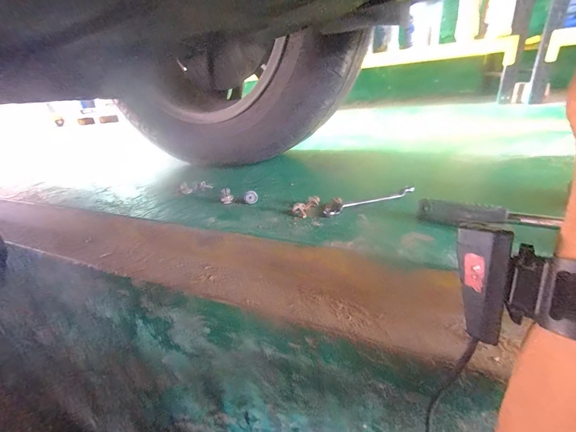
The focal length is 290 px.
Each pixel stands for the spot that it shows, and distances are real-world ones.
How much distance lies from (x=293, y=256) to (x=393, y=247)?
0.111m

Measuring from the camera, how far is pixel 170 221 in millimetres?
421

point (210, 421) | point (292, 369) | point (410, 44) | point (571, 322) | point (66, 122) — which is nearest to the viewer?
point (571, 322)

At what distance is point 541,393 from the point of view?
0.146 metres

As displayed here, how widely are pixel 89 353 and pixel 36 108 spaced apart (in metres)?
2.466

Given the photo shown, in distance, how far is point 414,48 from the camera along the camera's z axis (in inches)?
48.91

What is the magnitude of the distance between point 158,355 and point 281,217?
304 millimetres

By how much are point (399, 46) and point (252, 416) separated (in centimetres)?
141.3

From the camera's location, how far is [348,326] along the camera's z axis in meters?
0.283

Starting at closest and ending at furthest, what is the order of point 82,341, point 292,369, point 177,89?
point 292,369 → point 82,341 → point 177,89

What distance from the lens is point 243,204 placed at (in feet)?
1.431

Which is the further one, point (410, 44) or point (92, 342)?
point (410, 44)

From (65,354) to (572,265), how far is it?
722 millimetres

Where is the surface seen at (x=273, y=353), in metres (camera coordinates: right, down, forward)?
(-0.017, 0.157, 0.330)

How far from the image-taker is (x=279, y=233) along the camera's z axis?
0.352 meters

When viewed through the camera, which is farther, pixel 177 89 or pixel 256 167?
pixel 177 89

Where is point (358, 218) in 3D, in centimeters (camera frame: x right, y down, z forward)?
(8.7, 0.3, 35.9)

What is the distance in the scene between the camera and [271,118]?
1.811 ft

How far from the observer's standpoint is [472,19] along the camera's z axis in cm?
110.9

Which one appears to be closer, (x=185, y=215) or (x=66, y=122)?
(x=185, y=215)

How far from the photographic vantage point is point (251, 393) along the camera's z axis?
1.273 feet

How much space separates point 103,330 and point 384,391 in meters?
0.487

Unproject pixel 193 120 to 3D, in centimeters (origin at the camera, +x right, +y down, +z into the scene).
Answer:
(-20.5, -20.7, 62.8)
